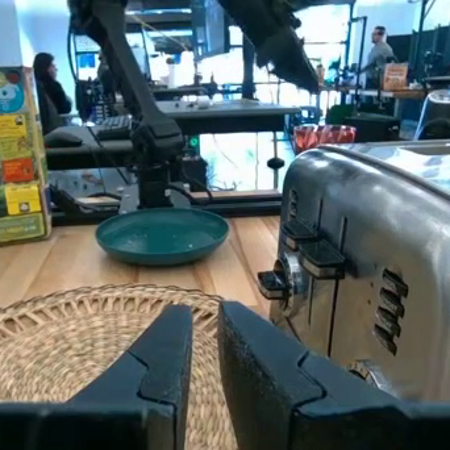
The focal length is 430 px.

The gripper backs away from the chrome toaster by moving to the left.
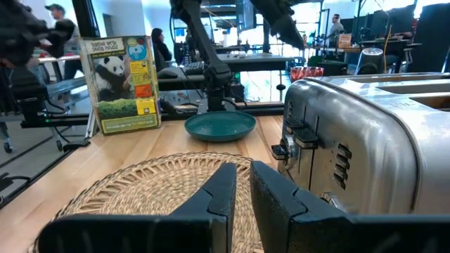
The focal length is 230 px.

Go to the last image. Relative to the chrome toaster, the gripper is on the left.
